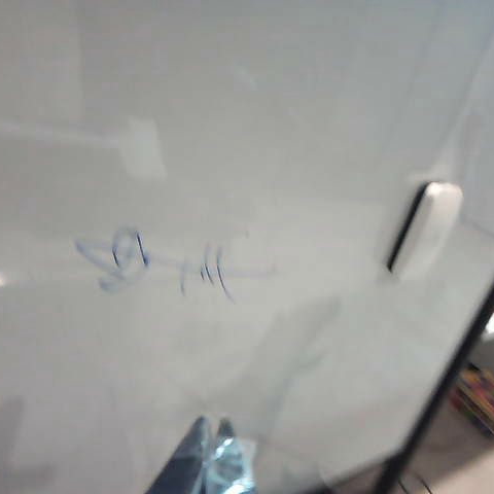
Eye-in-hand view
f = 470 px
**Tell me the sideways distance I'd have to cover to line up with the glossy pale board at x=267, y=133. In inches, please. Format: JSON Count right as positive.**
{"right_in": 0.5}

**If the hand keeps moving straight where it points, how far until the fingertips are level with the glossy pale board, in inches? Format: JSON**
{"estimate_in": 13.1}

